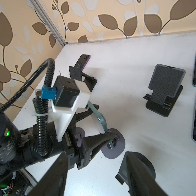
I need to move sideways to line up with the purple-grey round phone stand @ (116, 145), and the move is 6.3 centimetres to the right.
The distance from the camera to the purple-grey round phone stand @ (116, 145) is 34.7 centimetres.
